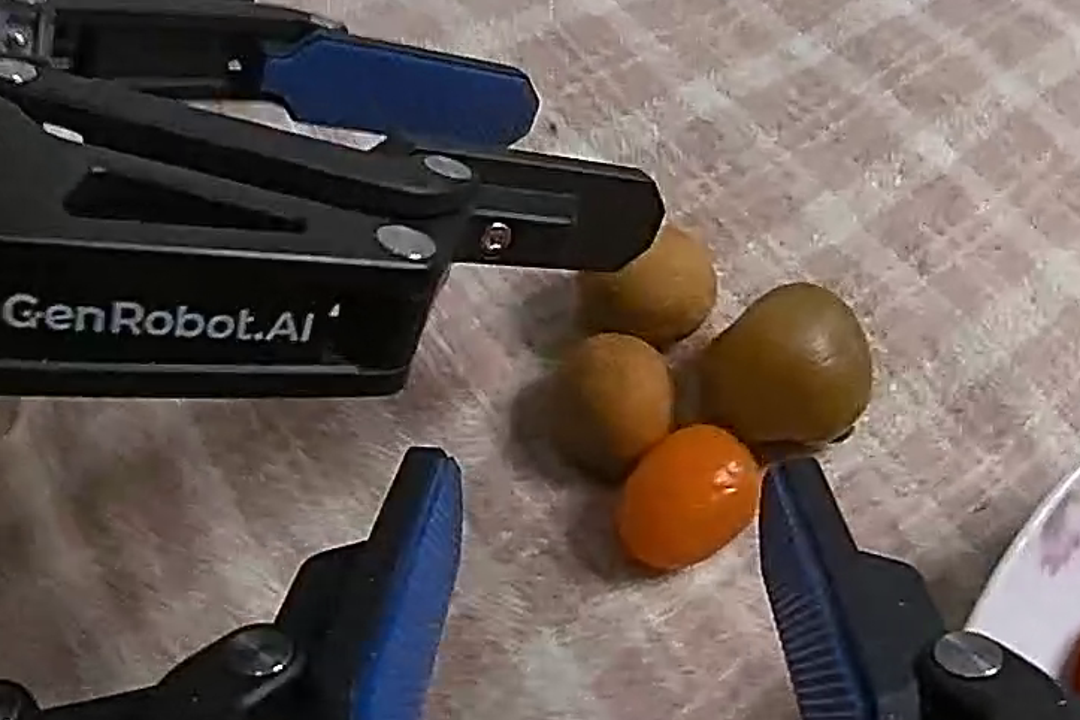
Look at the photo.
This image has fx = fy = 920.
What distance separates the small tangerine from the camera? Tell me briefly.
Answer: Roughly 0.160 m.
Give me the width of the small tangerine, please. Tell me briefly.
Answer: My estimate is 0.030 m.
